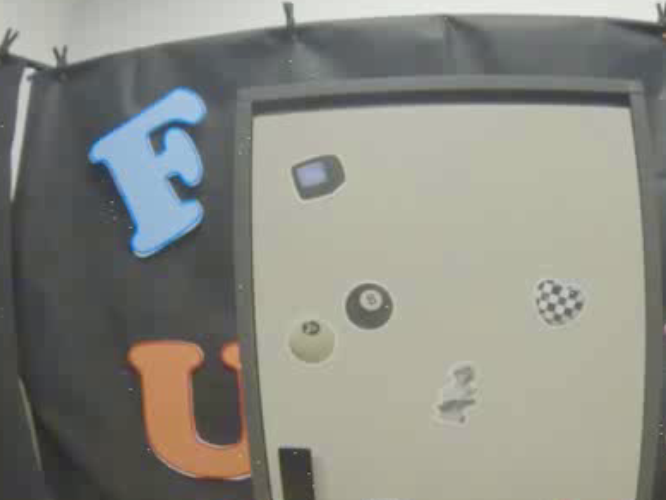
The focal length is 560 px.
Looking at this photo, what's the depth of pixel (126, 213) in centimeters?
About 113.8 centimetres.
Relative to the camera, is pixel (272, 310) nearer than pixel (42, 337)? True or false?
true
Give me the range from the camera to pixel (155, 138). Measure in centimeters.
116.0 centimetres, roughly.
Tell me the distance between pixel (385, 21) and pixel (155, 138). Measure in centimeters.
It comes to 55.5 centimetres.
